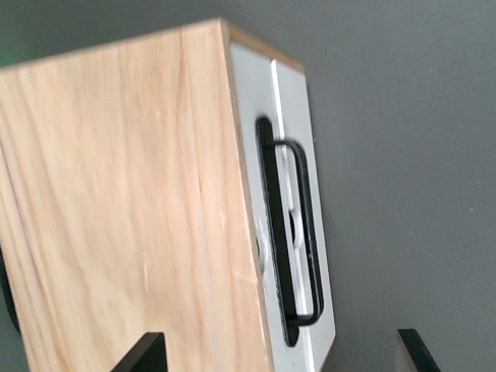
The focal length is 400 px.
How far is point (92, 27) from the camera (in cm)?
54.4
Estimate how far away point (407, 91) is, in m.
0.447
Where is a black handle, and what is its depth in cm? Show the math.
Pixel: (291, 320)
Opposite edges: (280, 139), (305, 325)
Size in pixels = √((305 − 280)² + (325 − 139)²) = 188 px
Real size ≈ 16.4 cm
Depth = focal length × real size ÷ size in pixels = 400 × 16.4 ÷ 188 = 34.9 cm
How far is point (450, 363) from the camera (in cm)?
48.8
